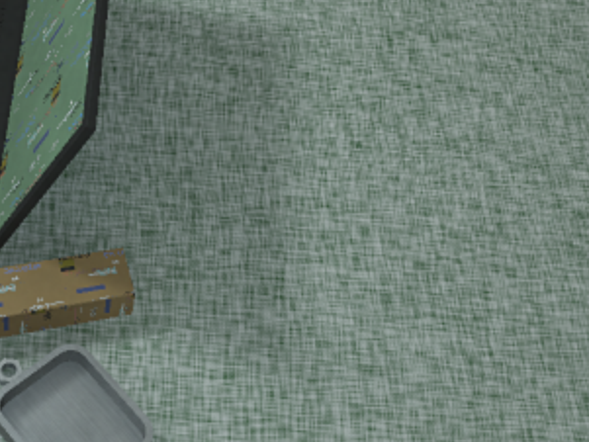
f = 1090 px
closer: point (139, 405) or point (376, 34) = point (139, 405)
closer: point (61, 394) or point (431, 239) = point (61, 394)
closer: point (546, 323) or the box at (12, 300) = the box at (12, 300)
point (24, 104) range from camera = 94 cm
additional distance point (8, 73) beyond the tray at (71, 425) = 16 cm
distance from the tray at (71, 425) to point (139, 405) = 6 cm
